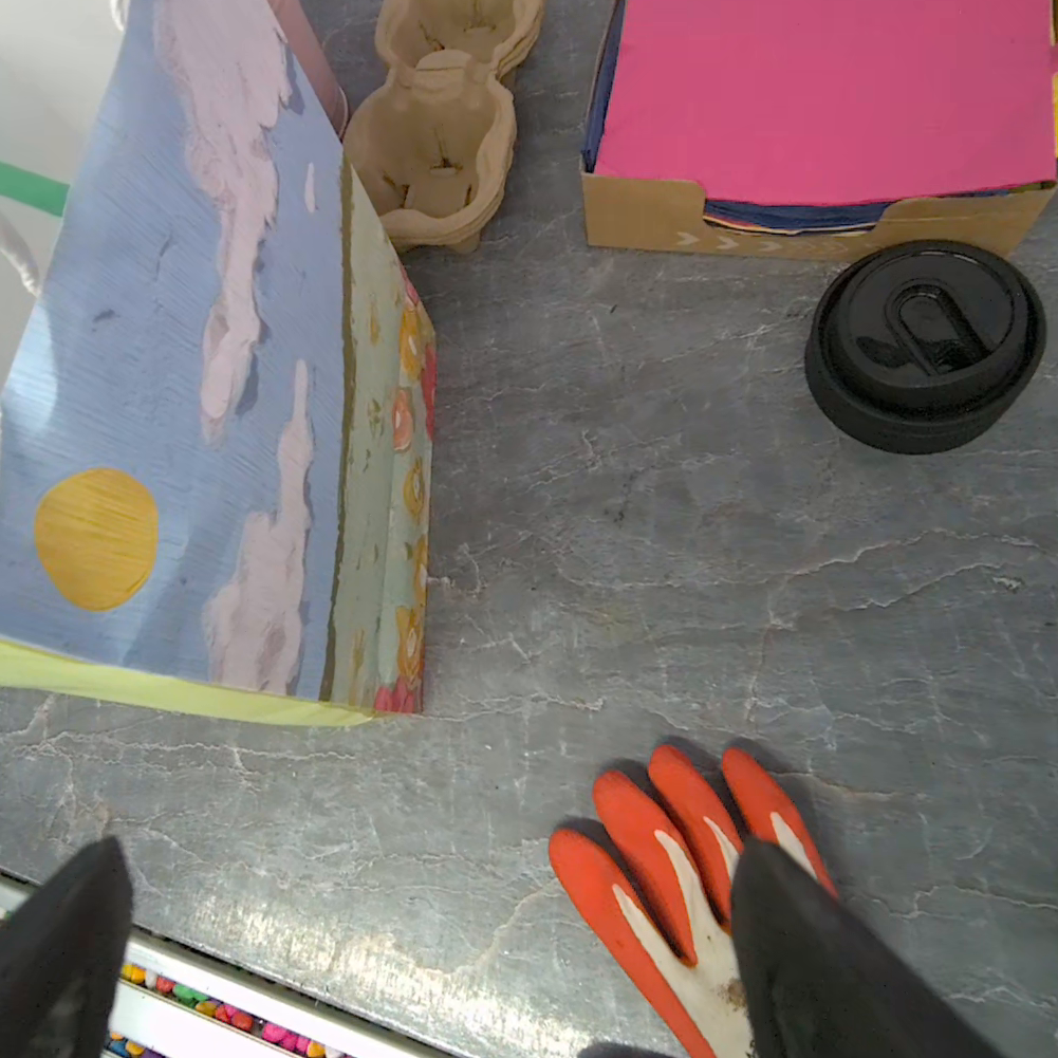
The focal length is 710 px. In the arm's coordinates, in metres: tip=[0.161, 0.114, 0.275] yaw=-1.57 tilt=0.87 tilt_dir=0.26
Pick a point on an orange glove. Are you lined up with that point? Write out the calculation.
Orange glove: at (652, 907)
Where the gripper would land if it went straight down: (589, 801)
Error right in the picture ≈ 0.024 m
Error up in the picture ≈ -0.039 m
Picture right, in the arm's axes = (cos(yaw), sin(yaw)) = (cos(-1.57), sin(-1.57)) = (0.001, -1.000)
Picture up, in the arm's axes = (-sin(yaw), cos(yaw)) = (1.000, 0.001)
Move = error right × picture right + error up × picture up = 0.024 × (0.001, -1.000) + (-0.039) × (1.000, 0.001) = (-0.039, -0.024) m
Target = tip + move = (0.161, 0.114) + (-0.039, -0.024) = (0.122, 0.090) m
Length of the move = √((-0.039)² + (-0.024)²) = 0.046 m
Lined up (within 0.02 m)? 0.046 ≥ 0.02, so no
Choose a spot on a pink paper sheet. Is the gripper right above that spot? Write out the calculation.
Pink paper sheet: at (835, 35)
Where the gripper would land if it went straight down: (589, 801)
Error right in the picture ≈ 0.156 m
Error up in the picture ≈ 0.340 m
Picture right, in the arm's axes = (cos(yaw), sin(yaw)) = (cos(-1.57), sin(-1.57)) = (0.001, -1.000)
Picture up, in the arm's axes = (-sin(yaw), cos(yaw)) = (1.000, 0.001)
Move = error right × picture right + error up × picture up = 0.156 × (0.001, -1.000) + 0.340 × (1.000, 0.001) = (0.340, -0.156) m
Target = tip + move = (0.161, 0.114) + (0.340, -0.156) = (0.501, -0.042) m
Length of the move = √(0.340² + (-0.156)²) = 0.374 m
Lined up (within 0.02 m)? 0.374 ≥ 0.02, so no
